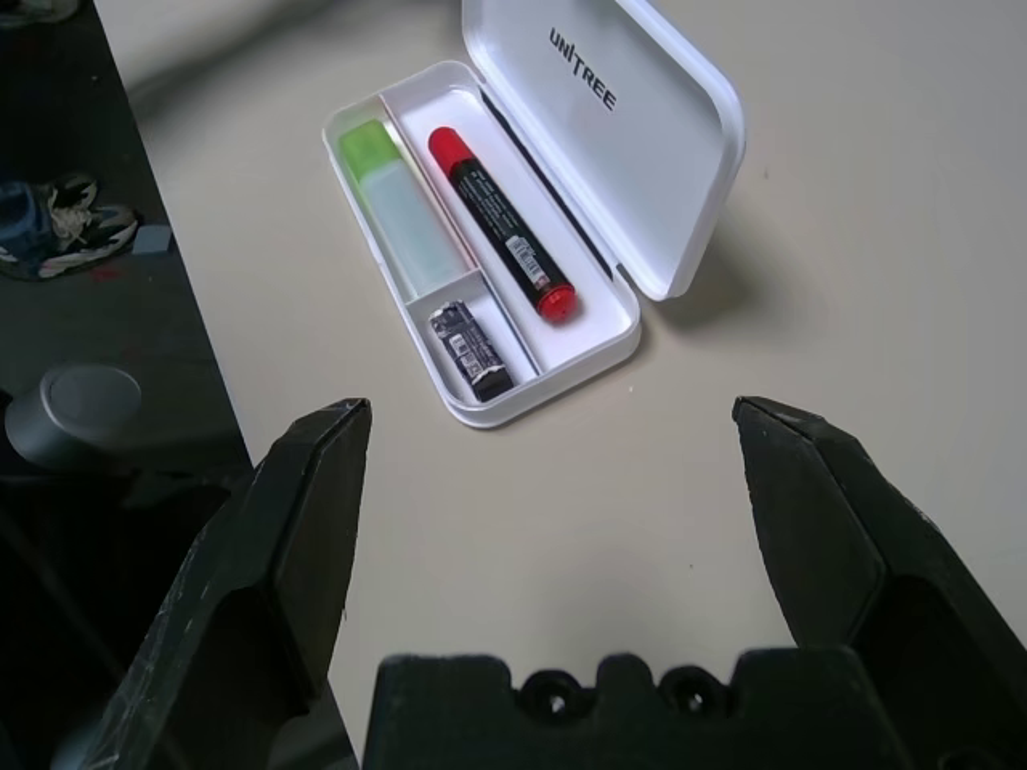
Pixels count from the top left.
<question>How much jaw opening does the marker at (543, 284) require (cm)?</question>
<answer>1.7 cm</answer>
